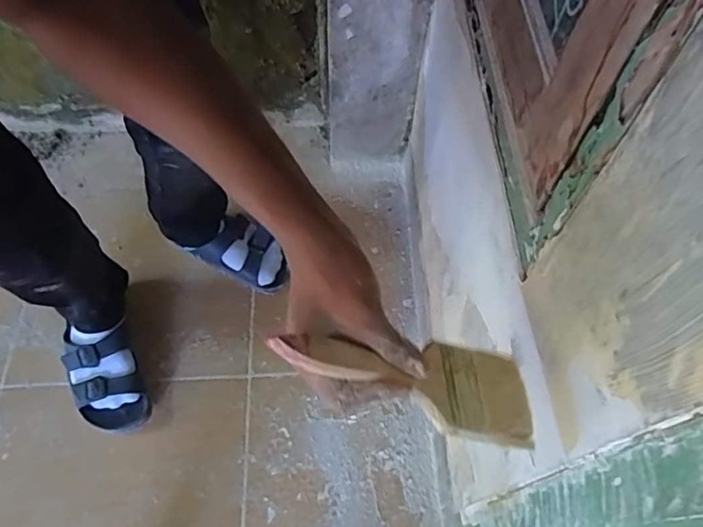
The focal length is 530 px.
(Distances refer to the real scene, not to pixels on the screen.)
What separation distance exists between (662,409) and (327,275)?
196 millimetres

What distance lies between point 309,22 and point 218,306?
52.2 centimetres

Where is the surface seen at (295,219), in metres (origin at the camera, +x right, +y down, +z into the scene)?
(-0.036, -0.028, 0.338)

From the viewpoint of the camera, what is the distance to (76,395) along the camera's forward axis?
81.9 cm

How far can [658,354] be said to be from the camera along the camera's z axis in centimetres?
26.9

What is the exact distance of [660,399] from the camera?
0.27m

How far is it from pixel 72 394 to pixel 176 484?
8.92 inches

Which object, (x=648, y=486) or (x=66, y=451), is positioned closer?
(x=648, y=486)

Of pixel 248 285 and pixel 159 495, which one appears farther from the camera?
pixel 248 285

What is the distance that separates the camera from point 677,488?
258 millimetres

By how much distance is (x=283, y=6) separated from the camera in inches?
35.13

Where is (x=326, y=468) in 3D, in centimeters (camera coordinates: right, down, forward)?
(-3.8, 31.1, 80.3)

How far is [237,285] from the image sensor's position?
3.098ft

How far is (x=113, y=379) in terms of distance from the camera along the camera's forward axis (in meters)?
0.82

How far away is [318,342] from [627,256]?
0.606 feet

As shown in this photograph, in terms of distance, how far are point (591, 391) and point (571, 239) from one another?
0.332ft

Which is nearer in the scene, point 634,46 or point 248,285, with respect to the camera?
point 634,46

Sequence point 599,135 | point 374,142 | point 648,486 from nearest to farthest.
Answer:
point 648,486 → point 599,135 → point 374,142

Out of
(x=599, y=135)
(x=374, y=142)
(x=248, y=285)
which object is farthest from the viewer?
(x=374, y=142)

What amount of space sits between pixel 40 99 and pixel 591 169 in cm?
107.2

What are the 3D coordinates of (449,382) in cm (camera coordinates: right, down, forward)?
(6.6, 8.0, 35.6)

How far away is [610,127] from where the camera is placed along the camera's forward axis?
0.31 metres

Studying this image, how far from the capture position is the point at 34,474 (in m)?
0.79
